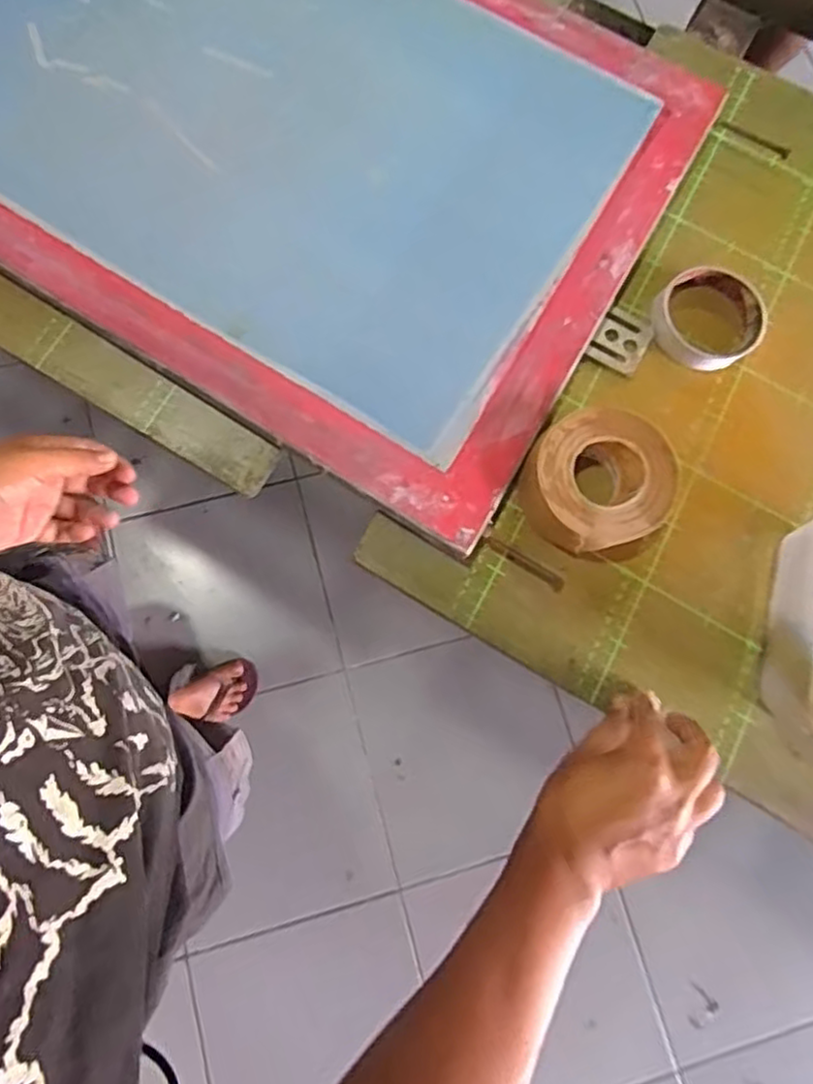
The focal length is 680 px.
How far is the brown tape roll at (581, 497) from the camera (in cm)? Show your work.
Endpoints: (518, 485), (677, 484)
Real size ≈ 11.8 cm
Size in the image = √((677 - 518)² + (485 - 484)²) = 159 px
Depth = focal length · real size / size in the image = 680 · 11.8 / 159 = 50.5 cm
